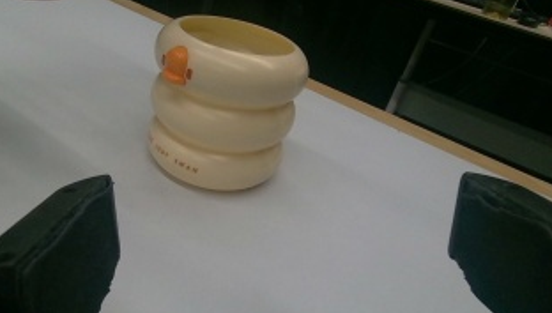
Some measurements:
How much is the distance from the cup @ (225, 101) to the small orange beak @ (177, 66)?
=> about 3.4cm
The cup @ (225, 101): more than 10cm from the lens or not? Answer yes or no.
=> yes
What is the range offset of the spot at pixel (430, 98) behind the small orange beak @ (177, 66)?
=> about 147.9cm
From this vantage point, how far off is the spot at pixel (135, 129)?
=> about 31.0cm
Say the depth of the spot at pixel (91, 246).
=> about 7.6cm
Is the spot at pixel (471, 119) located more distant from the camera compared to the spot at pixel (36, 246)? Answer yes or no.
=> yes
